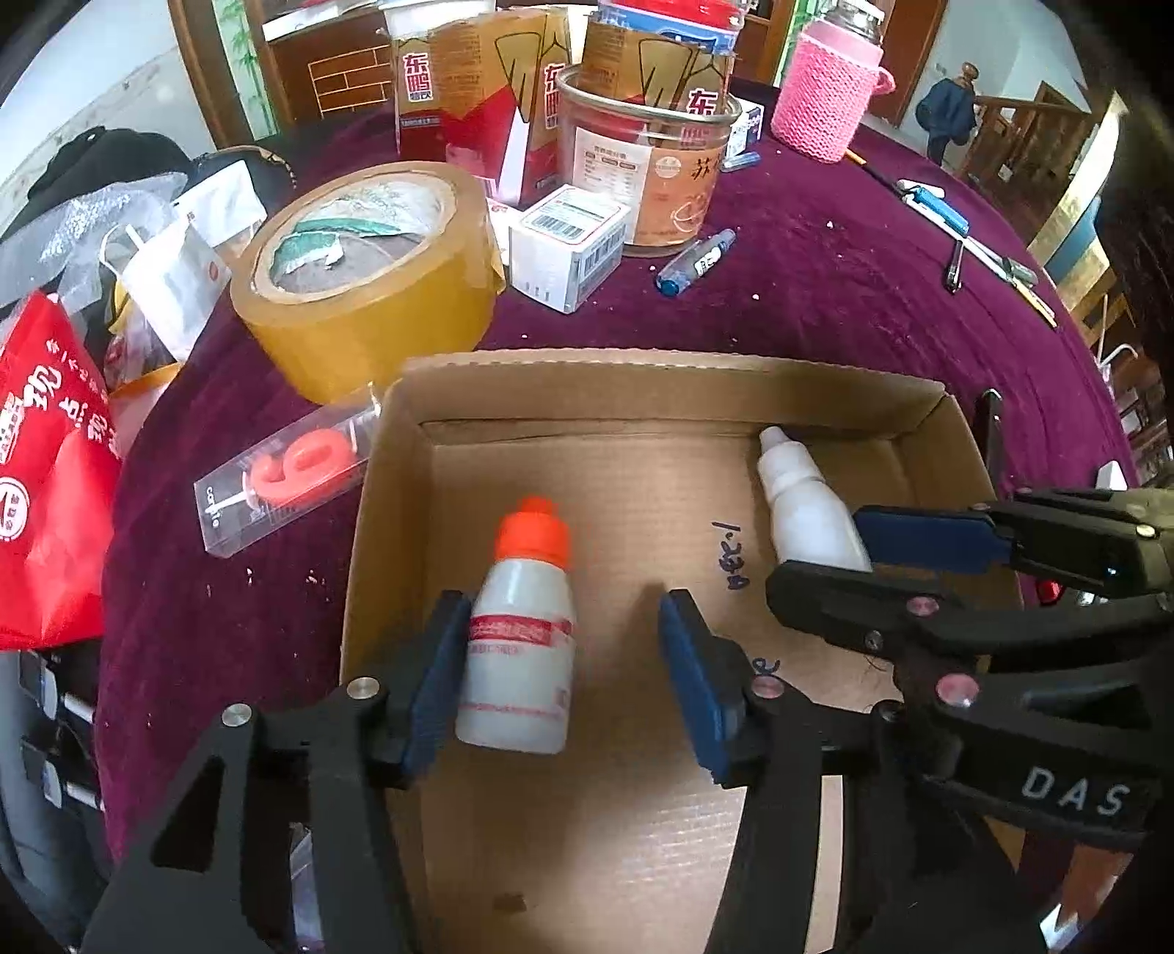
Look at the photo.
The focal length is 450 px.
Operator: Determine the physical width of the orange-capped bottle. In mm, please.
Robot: 25 millimetres
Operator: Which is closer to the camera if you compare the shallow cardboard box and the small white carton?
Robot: the shallow cardboard box
